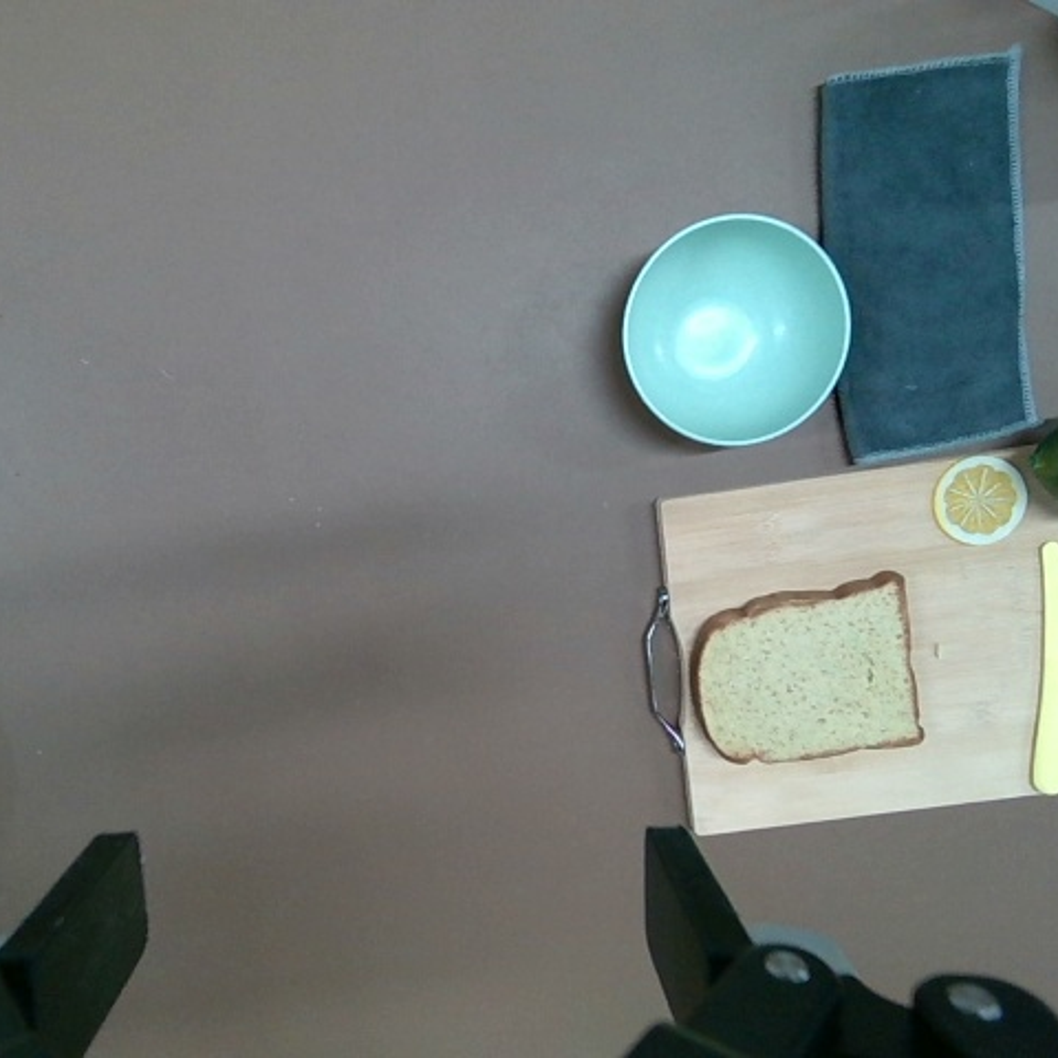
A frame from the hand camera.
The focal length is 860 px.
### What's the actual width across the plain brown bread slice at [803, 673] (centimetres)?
Somewhere near 14.0 cm.

